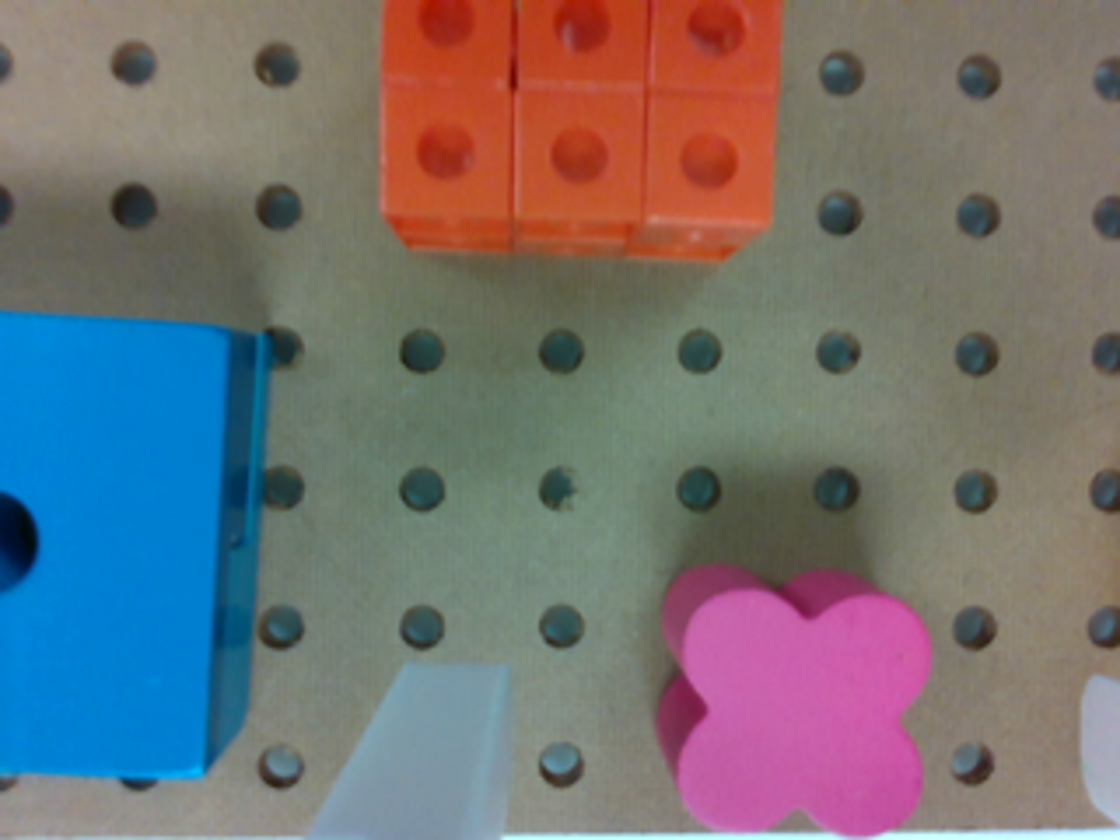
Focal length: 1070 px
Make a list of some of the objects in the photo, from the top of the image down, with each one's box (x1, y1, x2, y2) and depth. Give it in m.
1. orange cube block: [648, 0, 784, 94], 0.159 m
2. orange cube block: [518, 0, 651, 91], 0.156 m
3. orange cube block: [382, 0, 514, 88], 0.159 m
4. orange cube block: [382, 84, 514, 252], 0.160 m
5. orange cube block: [514, 91, 644, 256], 0.160 m
6. orange cube block: [626, 94, 777, 259], 0.161 m
7. blue block: [0, 315, 270, 780], 0.164 m
8. pink flower-shaped block: [658, 567, 931, 836], 0.172 m

